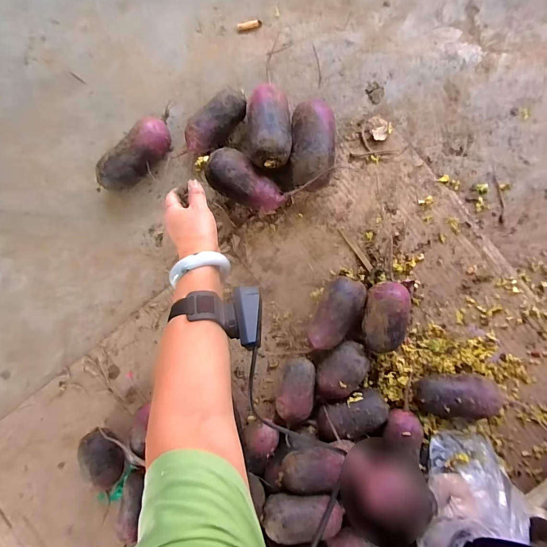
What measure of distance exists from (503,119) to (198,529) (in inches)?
24.20

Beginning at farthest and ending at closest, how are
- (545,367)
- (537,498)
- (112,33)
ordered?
(112,33), (545,367), (537,498)

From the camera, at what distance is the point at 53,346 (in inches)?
25.06

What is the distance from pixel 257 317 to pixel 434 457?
335 mm

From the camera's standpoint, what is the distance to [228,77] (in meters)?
0.58

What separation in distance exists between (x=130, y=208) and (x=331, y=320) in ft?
1.22

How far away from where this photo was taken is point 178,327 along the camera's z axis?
0.37 meters

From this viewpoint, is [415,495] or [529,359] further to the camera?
[529,359]

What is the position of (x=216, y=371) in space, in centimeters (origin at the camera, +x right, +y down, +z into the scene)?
(-5.6, 9.5, 35.6)

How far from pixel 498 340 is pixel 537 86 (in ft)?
1.21

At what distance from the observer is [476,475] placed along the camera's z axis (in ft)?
1.62

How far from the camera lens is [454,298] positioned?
53.9 centimetres

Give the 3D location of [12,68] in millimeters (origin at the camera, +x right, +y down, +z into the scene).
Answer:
(-437, -343, 614)

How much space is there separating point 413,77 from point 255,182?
286 mm

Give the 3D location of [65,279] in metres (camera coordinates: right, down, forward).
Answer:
(-0.358, 0.010, 0.632)

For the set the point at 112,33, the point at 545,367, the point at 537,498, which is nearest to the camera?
the point at 537,498

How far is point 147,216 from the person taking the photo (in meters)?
0.60

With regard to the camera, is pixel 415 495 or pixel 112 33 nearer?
pixel 415 495

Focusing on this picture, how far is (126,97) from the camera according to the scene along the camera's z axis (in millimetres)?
597

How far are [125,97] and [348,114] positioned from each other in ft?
1.18

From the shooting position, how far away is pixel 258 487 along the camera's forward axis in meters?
0.50

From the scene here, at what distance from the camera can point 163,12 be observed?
58.4 centimetres
